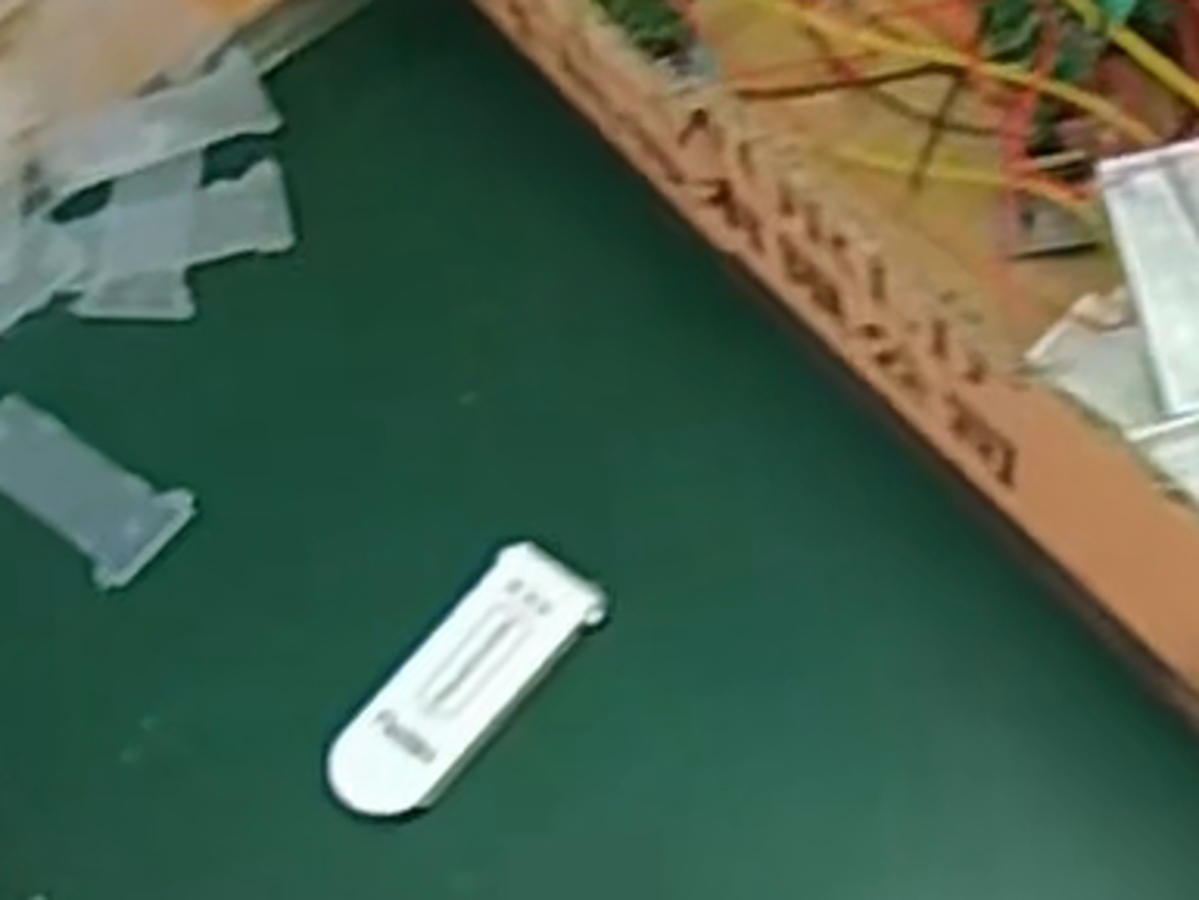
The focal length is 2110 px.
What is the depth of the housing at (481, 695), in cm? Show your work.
Endpoints: (568, 566), (343, 809)
True size ~ 6.0 cm
Size in the image = sqrt((568 - 343)**2 + (809 - 566)**2) = 331 px
Depth = focal length * true size / size in the image = 2110 * 6.0 / 331 = 38.2 cm
